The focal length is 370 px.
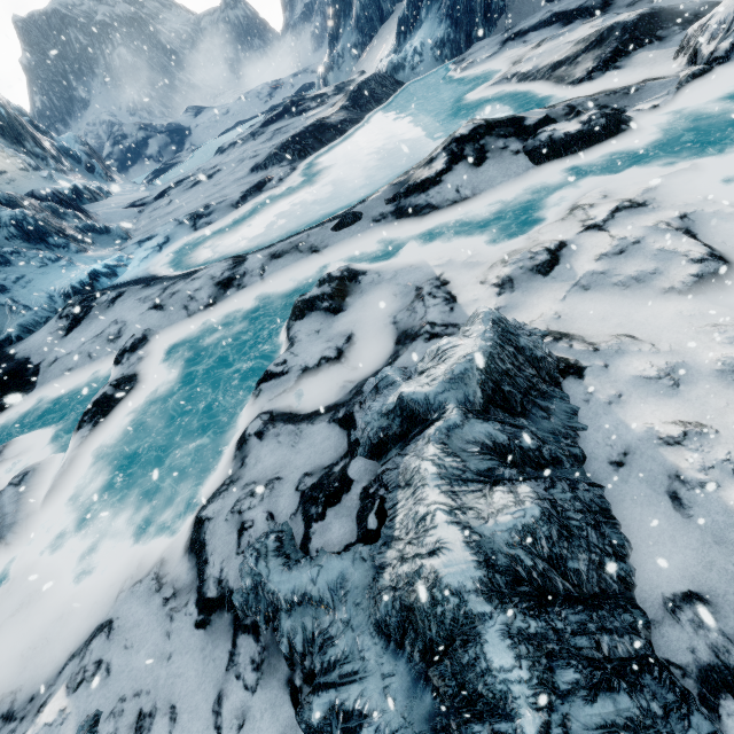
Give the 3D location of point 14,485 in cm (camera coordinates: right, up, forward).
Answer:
(-621, -209, 646)

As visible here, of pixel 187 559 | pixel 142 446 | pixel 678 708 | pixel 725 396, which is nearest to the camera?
pixel 678 708

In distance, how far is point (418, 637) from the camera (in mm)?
2289

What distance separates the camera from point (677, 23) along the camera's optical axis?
10031 mm

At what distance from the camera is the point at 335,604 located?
2.82m

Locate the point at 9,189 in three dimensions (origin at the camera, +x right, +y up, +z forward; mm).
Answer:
(-23515, 11663, 24156)

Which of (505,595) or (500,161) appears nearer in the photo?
(505,595)

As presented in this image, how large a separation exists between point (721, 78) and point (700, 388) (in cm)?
884

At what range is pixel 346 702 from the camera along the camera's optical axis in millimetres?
2490

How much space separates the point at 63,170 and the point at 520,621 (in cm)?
3930

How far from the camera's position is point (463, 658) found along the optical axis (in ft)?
6.45

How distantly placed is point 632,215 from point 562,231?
894mm

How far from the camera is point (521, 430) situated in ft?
10.2

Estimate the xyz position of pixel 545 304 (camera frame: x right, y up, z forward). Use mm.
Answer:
(2359, 827, 4855)

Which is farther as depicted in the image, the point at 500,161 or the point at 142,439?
the point at 500,161

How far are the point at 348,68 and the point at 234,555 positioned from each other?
4034 cm

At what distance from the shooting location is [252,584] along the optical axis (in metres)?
3.12

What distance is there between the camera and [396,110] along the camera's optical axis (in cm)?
1917

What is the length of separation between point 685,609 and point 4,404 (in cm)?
1328

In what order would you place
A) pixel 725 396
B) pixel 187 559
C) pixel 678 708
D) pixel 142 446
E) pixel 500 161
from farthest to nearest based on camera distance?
pixel 500 161, pixel 142 446, pixel 187 559, pixel 725 396, pixel 678 708

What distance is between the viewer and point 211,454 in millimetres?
5699

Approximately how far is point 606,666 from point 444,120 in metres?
16.3

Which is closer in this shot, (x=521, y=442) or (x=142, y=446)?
(x=521, y=442)
